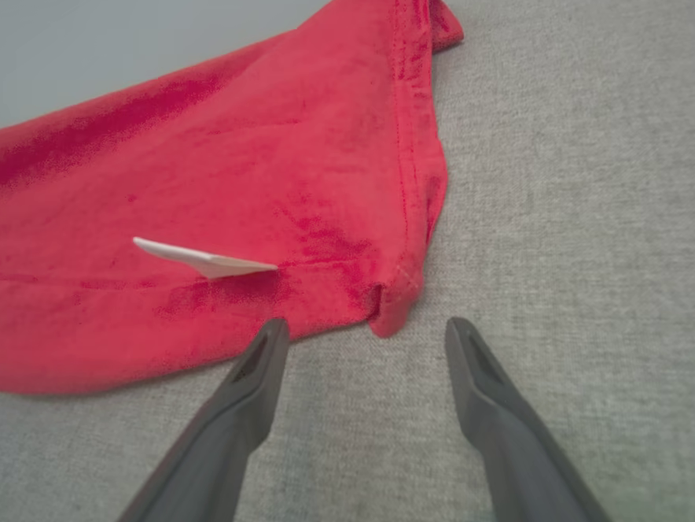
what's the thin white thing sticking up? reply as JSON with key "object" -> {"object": "fabric tag or label"}
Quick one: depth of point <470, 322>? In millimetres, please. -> 93 millimeters.
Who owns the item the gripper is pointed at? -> Can't tell who owns it from the photo.
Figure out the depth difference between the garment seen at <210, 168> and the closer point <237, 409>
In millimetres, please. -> 87 millimeters.
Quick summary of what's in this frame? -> A wrist-camera view of two dark gripper fingers over a grey woven surface, with a piece of red fabric, maybe a garment, lying on it and a small white tag sticking up.
